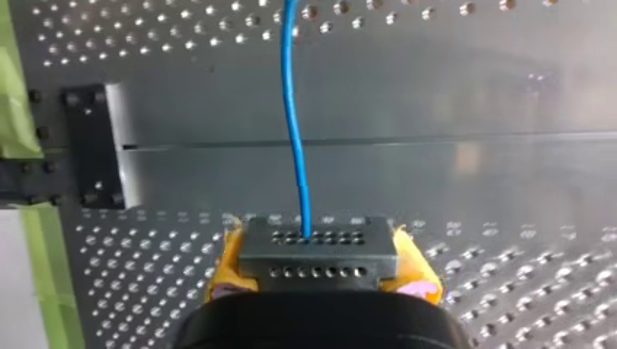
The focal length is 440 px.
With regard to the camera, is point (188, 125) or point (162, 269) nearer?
point (188, 125)

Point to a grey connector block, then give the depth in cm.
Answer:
[317,245], 11.2 cm

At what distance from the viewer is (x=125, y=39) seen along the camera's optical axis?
321 millimetres

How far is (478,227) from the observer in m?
0.260

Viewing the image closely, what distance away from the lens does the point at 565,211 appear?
0.791 feet

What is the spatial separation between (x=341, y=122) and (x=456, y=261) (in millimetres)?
111

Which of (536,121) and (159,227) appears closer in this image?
(536,121)

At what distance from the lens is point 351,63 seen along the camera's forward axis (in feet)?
0.870

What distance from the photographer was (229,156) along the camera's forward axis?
0.312 m

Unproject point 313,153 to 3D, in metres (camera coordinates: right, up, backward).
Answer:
(0.002, 0.022, -0.288)

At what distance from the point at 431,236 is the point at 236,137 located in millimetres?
147

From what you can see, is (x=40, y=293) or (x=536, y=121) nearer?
(x=536, y=121)

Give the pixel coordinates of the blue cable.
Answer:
[291, 109]

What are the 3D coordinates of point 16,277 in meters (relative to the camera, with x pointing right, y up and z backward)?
(-0.288, -0.089, -0.431)

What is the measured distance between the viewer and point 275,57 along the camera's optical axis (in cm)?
28.2

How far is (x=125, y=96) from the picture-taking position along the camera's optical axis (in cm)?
33.3

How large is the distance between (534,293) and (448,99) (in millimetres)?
123

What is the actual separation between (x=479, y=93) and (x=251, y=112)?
0.144 metres

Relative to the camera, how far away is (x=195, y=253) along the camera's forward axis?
0.342 m
